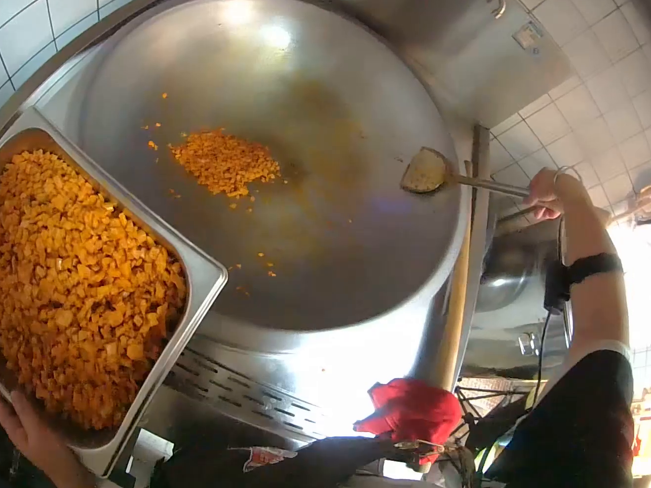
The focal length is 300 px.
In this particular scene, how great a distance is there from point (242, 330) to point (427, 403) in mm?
360

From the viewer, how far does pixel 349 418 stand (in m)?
0.49

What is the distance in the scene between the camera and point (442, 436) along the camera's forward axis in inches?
17.68

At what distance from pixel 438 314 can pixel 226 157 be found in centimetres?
60.5

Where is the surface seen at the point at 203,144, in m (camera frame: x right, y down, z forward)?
(-0.286, -0.236, 0.648)

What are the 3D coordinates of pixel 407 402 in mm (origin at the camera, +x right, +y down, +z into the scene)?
(155, 298, 500)

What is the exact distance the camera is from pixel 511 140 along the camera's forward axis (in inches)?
38.32

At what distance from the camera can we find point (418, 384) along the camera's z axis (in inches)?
20.46

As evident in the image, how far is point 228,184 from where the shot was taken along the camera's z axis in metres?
0.69

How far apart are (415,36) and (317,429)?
127.5 cm

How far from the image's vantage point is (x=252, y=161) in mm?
731

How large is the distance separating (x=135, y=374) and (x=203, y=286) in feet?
0.39

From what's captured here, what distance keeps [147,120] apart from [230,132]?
244mm

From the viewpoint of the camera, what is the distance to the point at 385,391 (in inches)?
20.55

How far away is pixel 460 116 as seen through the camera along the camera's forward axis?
908mm

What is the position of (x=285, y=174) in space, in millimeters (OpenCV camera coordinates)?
(-104, -183, 779)

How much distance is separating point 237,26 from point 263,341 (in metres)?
0.77

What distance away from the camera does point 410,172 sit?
75.9 cm
